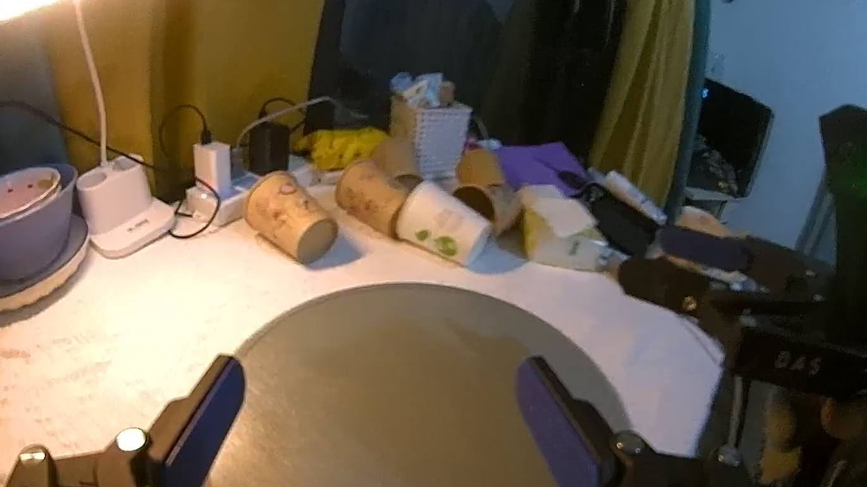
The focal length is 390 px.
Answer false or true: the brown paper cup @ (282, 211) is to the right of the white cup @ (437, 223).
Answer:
false
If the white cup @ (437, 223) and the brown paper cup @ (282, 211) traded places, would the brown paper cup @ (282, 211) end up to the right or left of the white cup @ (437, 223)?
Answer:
right
